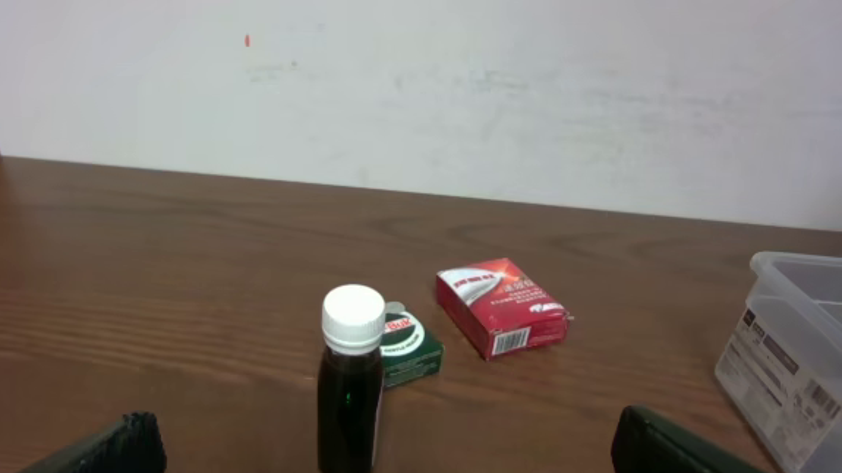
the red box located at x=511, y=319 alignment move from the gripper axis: right 10.0 cm, down 11.8 cm
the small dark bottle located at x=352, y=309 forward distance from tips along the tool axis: 11.3 cm
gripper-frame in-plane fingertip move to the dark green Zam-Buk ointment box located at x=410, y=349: right 2.4 cm, down 12.2 cm
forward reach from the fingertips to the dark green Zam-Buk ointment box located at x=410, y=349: 19.4 cm
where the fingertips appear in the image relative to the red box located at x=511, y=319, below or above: below
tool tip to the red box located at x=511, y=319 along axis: 22.5 cm
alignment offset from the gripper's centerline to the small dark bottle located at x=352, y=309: left 1.0 cm, down 4.1 cm
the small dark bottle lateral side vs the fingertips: left
